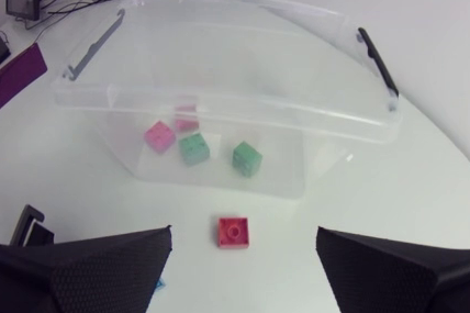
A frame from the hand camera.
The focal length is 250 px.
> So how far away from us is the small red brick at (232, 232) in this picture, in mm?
269 mm
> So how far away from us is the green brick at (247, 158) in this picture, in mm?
232 mm
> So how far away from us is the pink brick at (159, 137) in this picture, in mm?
214 mm
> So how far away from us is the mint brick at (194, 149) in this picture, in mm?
228 mm
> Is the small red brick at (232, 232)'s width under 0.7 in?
nope
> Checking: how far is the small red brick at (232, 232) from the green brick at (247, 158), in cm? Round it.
9 cm
